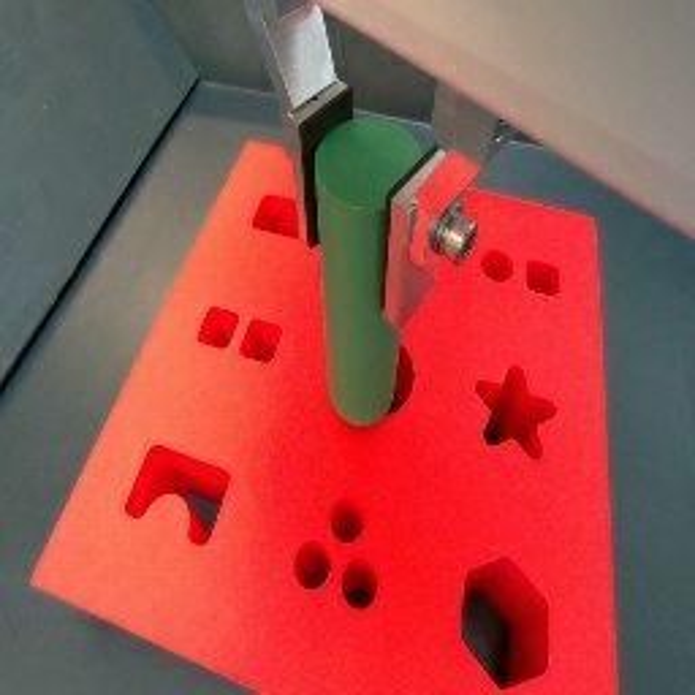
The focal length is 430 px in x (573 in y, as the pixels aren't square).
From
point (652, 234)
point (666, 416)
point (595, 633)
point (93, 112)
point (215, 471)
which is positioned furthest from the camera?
point (93, 112)

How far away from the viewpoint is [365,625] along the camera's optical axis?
16.1 cm

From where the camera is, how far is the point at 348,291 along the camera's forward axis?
137 millimetres

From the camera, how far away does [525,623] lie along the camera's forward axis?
0.598 ft

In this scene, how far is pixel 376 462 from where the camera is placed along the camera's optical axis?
18.9 cm

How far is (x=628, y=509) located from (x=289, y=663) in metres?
0.190

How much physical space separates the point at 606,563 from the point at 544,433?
0.149 ft

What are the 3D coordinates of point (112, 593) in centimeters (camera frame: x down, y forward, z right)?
(7.4, 16.8, -9.1)

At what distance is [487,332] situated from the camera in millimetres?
218

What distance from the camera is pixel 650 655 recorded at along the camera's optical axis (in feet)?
0.648

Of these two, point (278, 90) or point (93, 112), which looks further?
point (93, 112)

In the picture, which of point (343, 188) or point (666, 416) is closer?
point (343, 188)

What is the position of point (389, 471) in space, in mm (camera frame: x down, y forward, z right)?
(41, 187, 22)

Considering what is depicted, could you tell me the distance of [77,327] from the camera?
0.935ft

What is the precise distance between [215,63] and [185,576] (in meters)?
0.359

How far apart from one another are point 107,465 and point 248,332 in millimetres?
81

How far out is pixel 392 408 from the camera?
0.775ft

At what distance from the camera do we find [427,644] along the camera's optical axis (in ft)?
0.518

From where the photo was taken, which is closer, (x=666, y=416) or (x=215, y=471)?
(x=215, y=471)

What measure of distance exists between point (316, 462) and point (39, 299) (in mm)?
226

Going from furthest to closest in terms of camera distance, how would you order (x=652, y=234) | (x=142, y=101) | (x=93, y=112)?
(x=142, y=101) → (x=93, y=112) → (x=652, y=234)

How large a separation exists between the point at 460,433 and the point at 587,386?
67mm

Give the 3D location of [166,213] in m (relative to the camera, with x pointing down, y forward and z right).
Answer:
(-0.079, 0.331, -0.136)
